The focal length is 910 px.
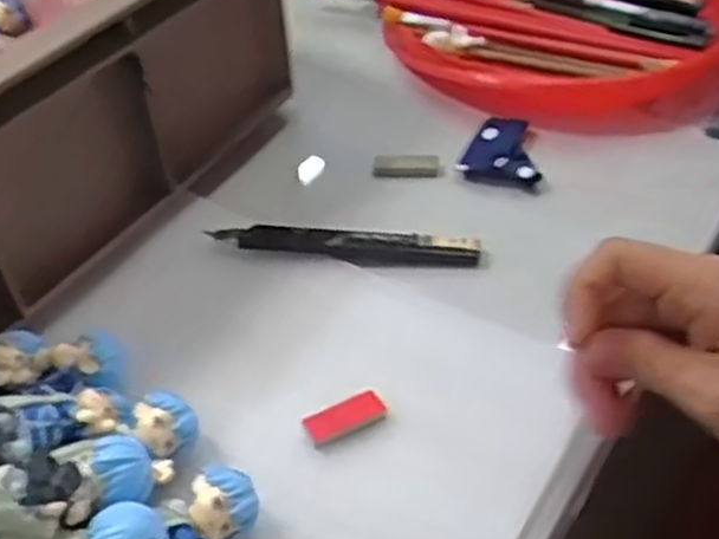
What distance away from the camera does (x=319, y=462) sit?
370 mm

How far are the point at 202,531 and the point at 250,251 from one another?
0.161 meters

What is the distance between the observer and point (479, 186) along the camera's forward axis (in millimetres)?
495

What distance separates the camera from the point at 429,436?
381mm

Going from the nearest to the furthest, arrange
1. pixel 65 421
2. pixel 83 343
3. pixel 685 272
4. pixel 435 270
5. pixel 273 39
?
pixel 685 272 → pixel 65 421 → pixel 83 343 → pixel 435 270 → pixel 273 39

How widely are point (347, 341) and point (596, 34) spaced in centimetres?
28.8

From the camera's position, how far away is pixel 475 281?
1.467 feet

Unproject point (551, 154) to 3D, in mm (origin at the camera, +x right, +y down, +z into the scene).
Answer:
(108, -65, 506)

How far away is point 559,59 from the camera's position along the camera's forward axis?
0.560 m

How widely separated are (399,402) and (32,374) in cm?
15.3

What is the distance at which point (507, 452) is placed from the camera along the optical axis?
0.377 m

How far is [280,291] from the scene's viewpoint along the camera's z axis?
439 mm

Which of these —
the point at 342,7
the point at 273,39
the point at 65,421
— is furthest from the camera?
the point at 342,7

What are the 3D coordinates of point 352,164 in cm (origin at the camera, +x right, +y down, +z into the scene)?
(-0.4, -5.9, 50.7)

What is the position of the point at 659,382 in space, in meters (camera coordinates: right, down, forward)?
(0.106, 0.040, 0.318)

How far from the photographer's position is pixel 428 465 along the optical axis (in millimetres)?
372

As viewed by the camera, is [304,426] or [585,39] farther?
[585,39]

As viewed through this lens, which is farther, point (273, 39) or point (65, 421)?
point (273, 39)

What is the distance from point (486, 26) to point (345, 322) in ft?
0.847

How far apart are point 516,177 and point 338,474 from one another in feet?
0.673

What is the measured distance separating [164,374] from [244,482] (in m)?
0.076

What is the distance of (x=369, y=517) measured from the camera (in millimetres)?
358

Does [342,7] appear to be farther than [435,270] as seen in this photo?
Yes
